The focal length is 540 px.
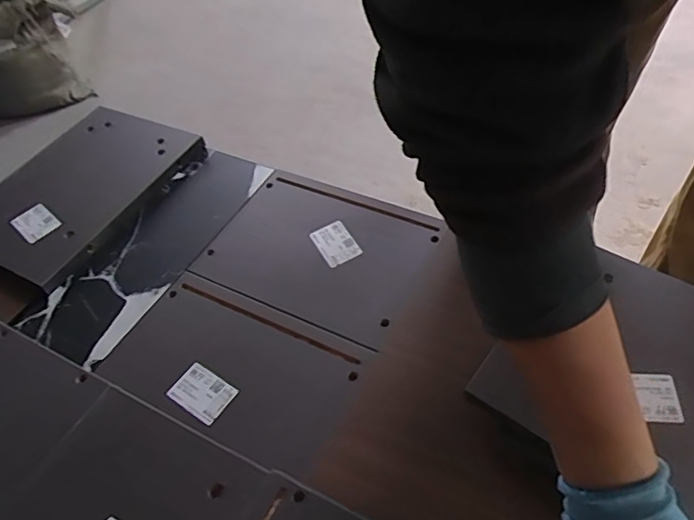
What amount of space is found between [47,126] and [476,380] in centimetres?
160.4

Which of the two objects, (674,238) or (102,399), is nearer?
(102,399)

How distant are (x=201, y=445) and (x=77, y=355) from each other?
0.628 feet

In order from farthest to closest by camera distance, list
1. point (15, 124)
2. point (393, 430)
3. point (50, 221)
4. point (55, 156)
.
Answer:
point (15, 124) → point (55, 156) → point (50, 221) → point (393, 430)

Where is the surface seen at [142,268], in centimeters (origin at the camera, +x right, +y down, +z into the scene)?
(-23.9, 1.0, 64.3)

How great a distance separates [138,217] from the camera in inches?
27.39

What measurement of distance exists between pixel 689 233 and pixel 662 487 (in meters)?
0.492

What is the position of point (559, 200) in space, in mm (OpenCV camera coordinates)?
(106, -30, 263)

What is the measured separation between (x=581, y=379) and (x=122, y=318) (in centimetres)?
47.1

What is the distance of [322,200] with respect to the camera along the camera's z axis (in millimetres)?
690

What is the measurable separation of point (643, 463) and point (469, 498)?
0.154 metres

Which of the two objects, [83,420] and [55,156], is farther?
[55,156]

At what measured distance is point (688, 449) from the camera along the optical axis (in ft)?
1.300

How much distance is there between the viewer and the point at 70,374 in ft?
1.762

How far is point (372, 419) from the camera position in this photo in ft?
1.579

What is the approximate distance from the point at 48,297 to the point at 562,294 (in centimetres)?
57.0

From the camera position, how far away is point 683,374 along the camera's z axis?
42.7 cm

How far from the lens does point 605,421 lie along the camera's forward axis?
0.324m

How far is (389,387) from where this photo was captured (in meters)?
0.496

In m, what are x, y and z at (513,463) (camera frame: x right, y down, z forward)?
(0.136, 0.165, 0.432)

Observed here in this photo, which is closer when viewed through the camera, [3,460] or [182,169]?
[3,460]

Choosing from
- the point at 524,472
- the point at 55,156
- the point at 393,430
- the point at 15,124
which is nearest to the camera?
the point at 524,472

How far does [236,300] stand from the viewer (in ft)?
1.917
